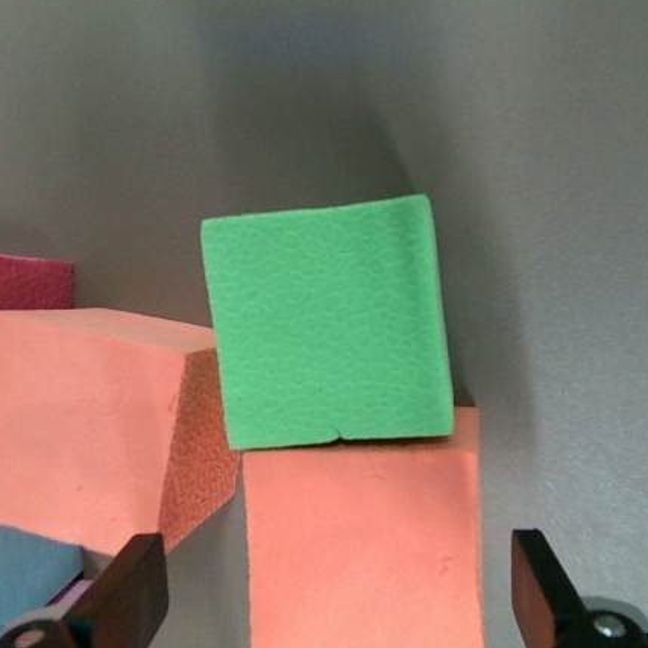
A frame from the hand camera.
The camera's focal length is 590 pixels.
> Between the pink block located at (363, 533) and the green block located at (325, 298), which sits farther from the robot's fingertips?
the green block
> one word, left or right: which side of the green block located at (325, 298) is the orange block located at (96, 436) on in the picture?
left
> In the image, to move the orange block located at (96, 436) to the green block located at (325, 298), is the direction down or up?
up
